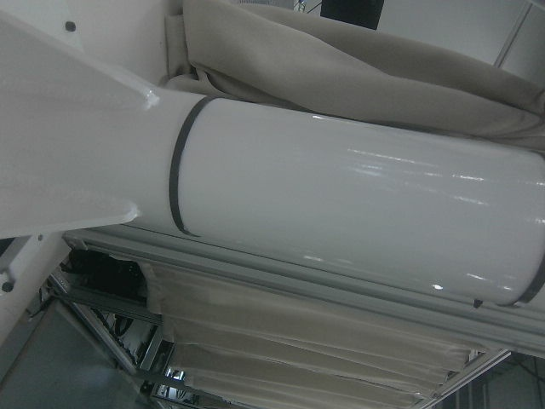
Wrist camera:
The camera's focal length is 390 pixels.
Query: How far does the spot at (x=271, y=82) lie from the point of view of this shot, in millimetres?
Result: Roughly 506 millimetres
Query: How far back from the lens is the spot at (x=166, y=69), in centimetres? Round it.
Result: Roughly 60 centimetres
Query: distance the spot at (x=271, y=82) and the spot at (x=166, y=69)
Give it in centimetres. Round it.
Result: Roughly 19 centimetres
